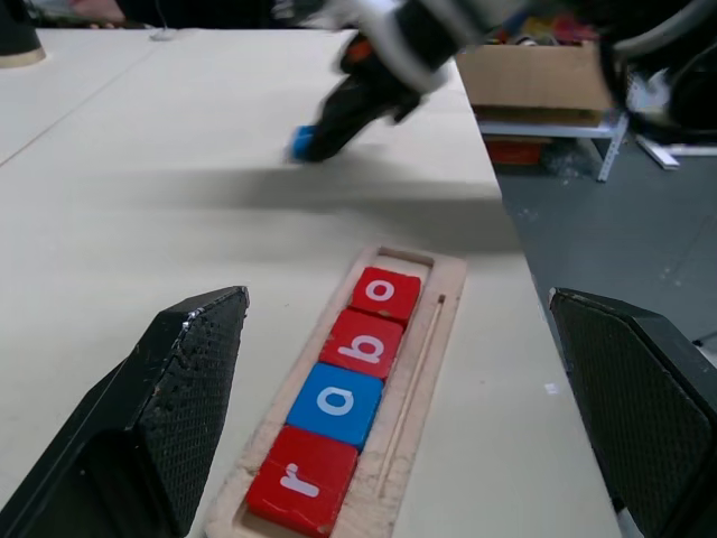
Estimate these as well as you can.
- the blue block near (337, 402) breadth: 3 cm
- depth to the blue block near (337, 402): 18 cm
